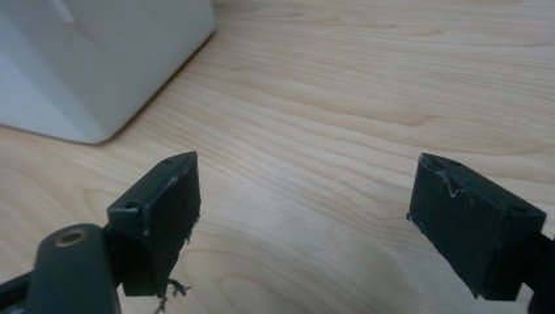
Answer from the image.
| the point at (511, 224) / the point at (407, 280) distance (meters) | 0.057 |
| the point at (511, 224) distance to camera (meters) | 0.060 |
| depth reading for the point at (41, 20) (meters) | 0.126 |
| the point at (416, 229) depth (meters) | 0.119 |
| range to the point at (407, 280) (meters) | 0.108 |
